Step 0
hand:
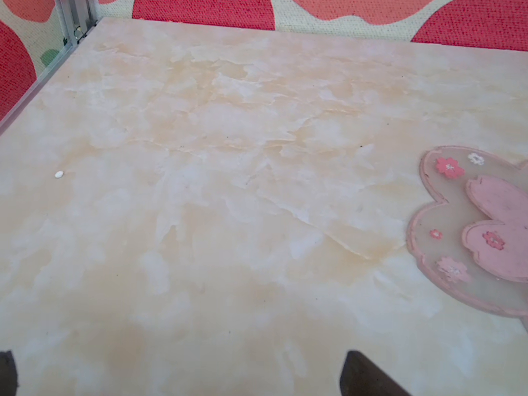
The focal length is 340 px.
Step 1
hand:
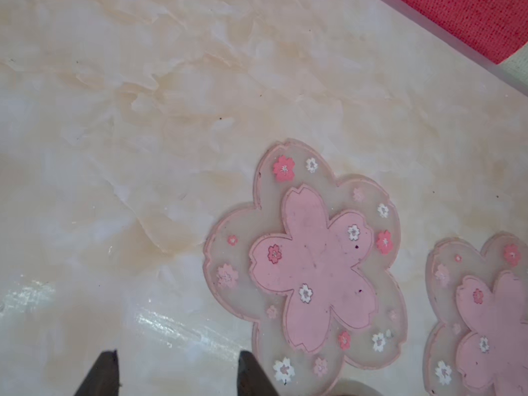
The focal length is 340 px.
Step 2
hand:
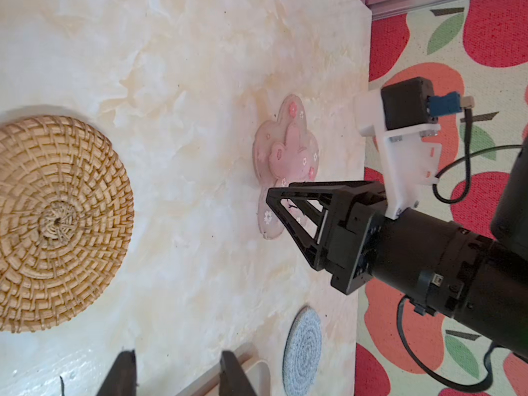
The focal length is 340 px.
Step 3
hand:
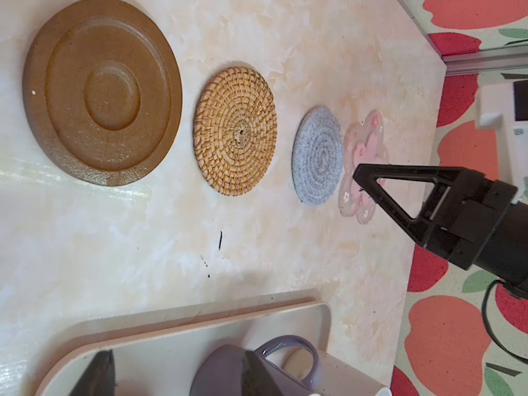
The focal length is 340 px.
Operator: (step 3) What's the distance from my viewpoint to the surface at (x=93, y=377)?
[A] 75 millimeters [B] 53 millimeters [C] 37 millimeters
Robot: [A]
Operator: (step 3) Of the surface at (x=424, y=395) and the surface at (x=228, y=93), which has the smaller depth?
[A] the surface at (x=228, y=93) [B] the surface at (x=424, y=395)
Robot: [A]
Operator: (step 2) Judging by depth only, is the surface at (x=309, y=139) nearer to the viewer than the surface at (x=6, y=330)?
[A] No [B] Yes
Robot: [A]
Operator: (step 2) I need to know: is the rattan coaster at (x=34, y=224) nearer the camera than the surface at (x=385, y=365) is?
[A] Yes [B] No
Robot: [A]
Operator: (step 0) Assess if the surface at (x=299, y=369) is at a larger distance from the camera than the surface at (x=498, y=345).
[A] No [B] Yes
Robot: [A]
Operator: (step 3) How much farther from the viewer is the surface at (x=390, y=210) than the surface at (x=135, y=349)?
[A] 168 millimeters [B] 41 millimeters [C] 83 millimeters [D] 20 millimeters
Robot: [C]
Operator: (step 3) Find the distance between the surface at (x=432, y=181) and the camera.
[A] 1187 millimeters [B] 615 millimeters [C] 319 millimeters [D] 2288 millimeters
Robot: [C]
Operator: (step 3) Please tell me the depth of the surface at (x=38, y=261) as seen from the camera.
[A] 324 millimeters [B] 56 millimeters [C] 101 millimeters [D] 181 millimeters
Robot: [D]
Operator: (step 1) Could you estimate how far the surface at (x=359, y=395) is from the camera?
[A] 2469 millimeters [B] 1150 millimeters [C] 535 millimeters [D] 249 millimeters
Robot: [D]
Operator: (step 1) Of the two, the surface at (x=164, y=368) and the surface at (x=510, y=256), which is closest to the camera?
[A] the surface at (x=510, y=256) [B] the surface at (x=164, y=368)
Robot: [B]
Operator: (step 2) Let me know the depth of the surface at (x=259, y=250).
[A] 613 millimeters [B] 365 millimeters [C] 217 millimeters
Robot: [B]
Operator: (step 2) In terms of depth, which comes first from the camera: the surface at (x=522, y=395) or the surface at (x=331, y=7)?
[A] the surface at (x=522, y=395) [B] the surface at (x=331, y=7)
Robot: [B]
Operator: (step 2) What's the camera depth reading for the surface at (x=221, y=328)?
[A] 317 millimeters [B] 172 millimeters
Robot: [A]
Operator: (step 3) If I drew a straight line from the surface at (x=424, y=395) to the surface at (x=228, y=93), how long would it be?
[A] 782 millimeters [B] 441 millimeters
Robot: [A]
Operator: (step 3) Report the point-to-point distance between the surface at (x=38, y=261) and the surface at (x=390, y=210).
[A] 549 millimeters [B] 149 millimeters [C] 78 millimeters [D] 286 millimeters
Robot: [D]
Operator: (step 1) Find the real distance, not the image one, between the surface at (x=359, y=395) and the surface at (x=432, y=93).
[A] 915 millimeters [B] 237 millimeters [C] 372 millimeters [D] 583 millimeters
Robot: [B]
